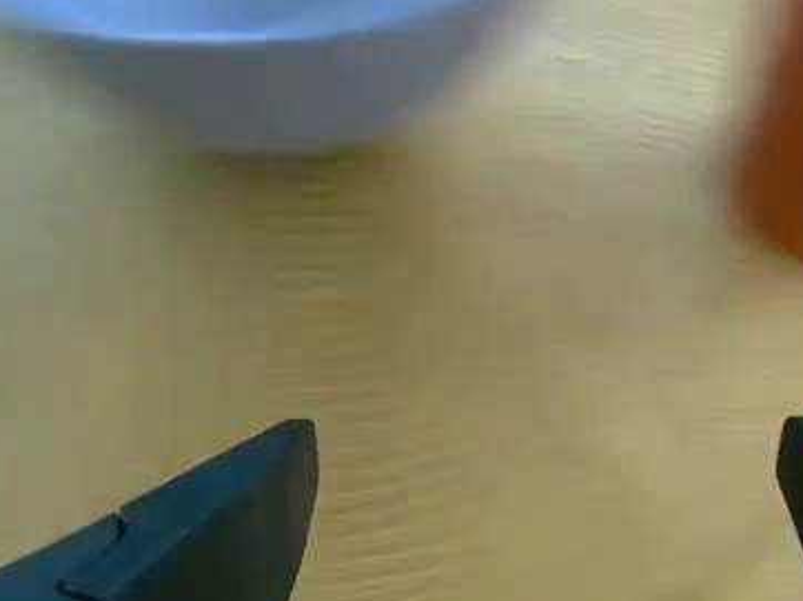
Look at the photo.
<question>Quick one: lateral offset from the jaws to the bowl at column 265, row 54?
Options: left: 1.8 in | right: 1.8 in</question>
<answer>left: 1.8 in</answer>
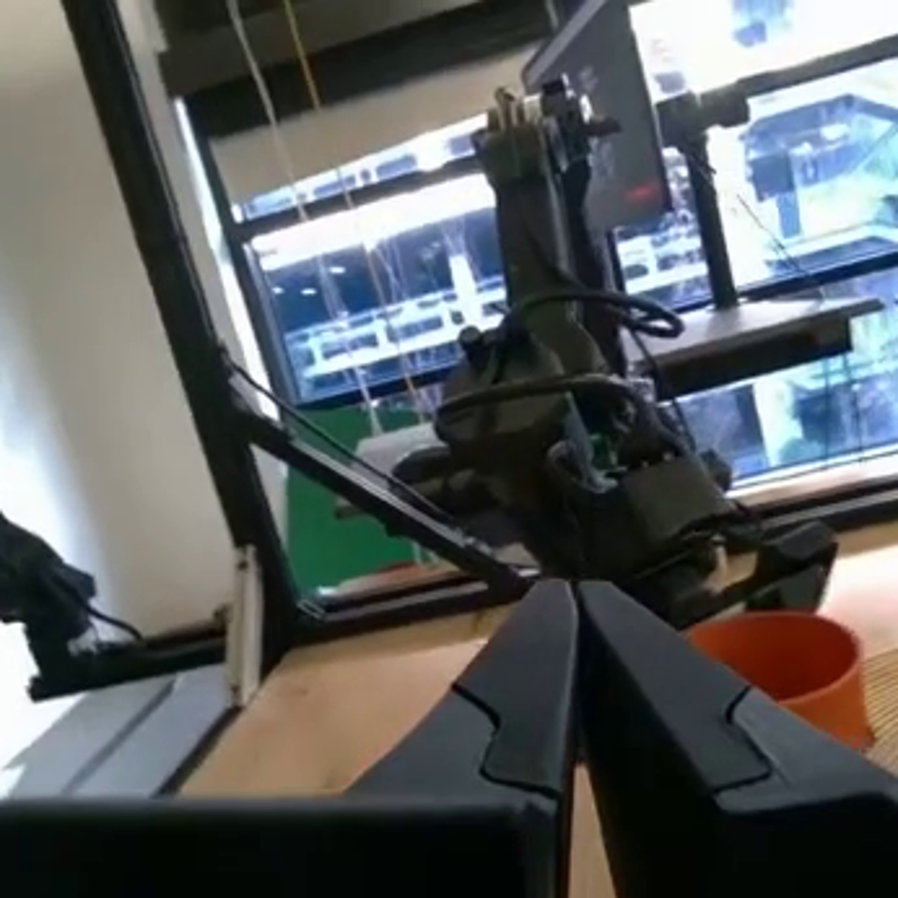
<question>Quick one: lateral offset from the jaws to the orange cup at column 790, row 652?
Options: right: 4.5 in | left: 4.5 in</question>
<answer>right: 4.5 in</answer>
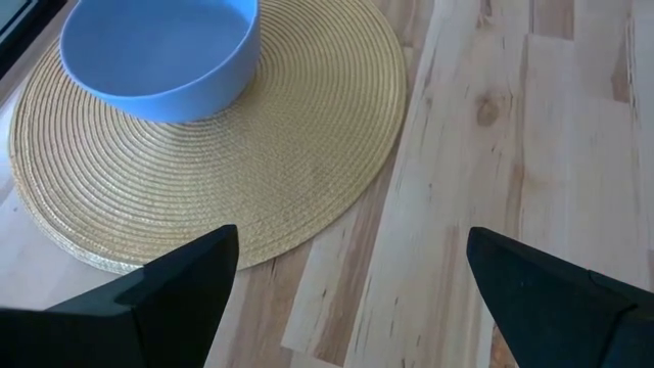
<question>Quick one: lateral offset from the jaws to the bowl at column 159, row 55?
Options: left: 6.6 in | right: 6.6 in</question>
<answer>left: 6.6 in</answer>
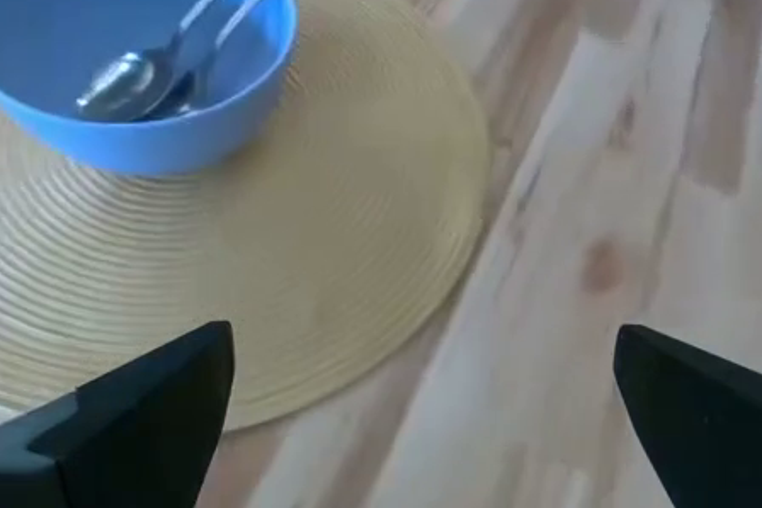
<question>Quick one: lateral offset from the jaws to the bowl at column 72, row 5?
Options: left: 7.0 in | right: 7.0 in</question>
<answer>left: 7.0 in</answer>
